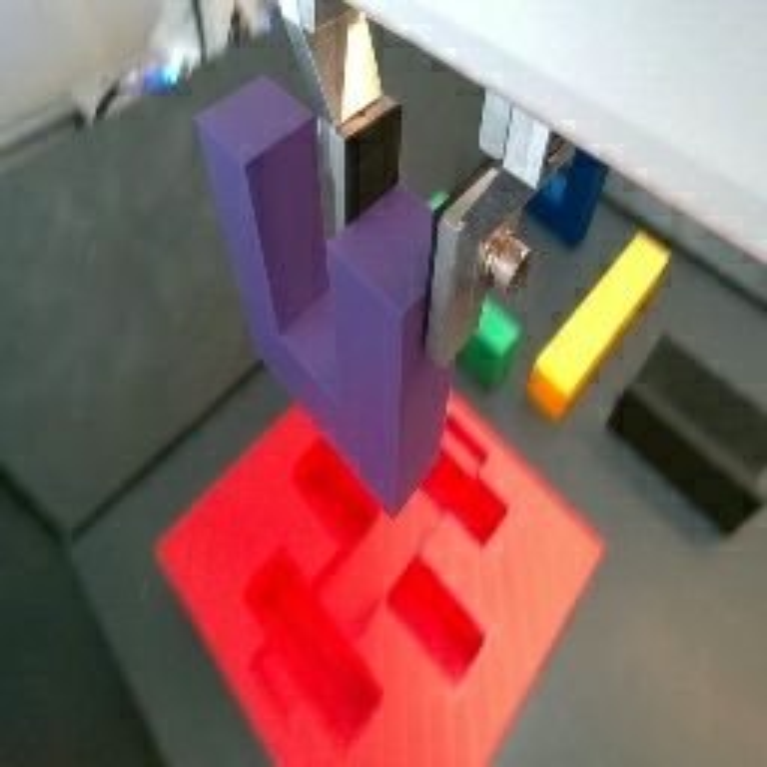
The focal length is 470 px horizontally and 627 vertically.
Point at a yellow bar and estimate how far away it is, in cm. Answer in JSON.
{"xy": [570, 358], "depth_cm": 43.5}
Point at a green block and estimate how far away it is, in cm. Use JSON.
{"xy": [489, 352], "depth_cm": 43.8}
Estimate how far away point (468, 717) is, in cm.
28.8
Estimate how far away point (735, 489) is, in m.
0.374
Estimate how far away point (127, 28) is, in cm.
83.1
